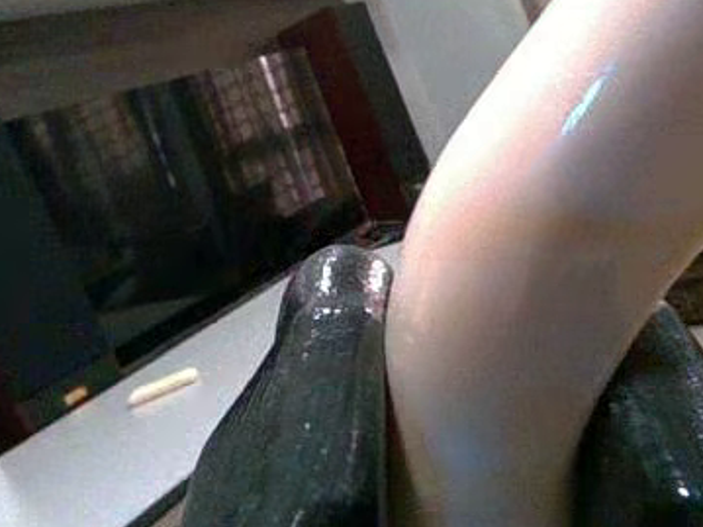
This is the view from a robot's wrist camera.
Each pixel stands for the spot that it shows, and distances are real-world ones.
Question: Straight-line distance, the spot at pixel (474, 161) to the spot at pixel (455, 377)?
Answer: 18mm.

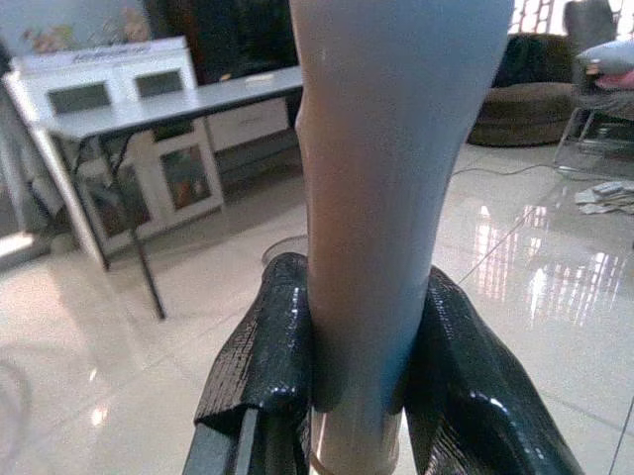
Question: Straight-line distance, the spot at pixel (77, 456) to the spot at pixel (61, 420)?
Answer: 138mm.

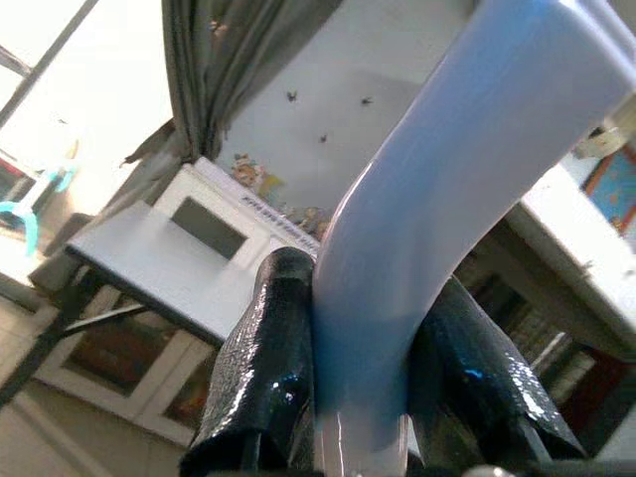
Question: Straight-line distance, the spot at pixel (387, 405) to the spot at pixel (576, 26)?
Answer: 72mm.

